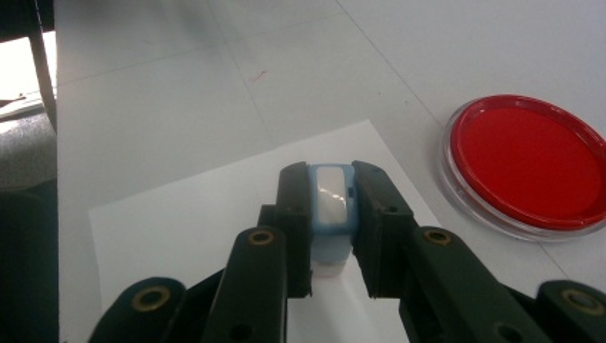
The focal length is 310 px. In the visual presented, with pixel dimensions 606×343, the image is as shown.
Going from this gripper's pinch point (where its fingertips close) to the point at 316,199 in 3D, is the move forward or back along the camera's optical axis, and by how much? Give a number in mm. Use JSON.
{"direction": "back", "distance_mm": 35}

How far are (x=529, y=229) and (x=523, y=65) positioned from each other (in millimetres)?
127

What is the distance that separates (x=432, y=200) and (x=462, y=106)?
0.183 ft

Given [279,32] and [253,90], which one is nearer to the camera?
[253,90]

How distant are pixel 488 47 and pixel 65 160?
267 mm

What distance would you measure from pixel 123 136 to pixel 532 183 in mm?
207

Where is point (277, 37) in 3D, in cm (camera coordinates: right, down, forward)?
(-1.7, -9.2, 21.4)

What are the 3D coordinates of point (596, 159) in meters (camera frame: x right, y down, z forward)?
(0.141, -0.006, 0.148)

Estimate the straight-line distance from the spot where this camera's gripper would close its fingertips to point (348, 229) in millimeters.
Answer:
37

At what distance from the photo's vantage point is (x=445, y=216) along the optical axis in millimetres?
147

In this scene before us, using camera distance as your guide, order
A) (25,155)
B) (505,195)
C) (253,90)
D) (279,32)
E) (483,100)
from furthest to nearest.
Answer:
(25,155), (279,32), (253,90), (483,100), (505,195)

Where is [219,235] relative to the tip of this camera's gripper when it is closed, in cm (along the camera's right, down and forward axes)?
(-4.6, 2.2, 2.8)

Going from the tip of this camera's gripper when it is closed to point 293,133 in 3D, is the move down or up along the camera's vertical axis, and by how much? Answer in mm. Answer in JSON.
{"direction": "up", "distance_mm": 27}

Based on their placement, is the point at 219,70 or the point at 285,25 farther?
the point at 285,25

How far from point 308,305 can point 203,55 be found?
0.167 m

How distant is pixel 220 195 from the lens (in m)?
0.150

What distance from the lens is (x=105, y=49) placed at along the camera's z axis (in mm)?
205

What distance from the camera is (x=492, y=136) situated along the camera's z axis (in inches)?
6.12

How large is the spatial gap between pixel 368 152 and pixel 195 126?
96 mm

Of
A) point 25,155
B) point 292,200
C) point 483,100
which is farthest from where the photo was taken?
point 25,155

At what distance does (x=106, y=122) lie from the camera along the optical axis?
0.571ft

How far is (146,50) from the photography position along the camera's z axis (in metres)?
0.205

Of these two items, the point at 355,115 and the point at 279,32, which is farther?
the point at 279,32

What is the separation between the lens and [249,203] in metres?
0.148

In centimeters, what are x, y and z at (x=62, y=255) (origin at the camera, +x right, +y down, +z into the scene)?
(-10.5, 3.7, 13.5)

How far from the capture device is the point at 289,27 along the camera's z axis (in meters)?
0.220

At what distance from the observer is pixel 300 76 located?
0.637 feet
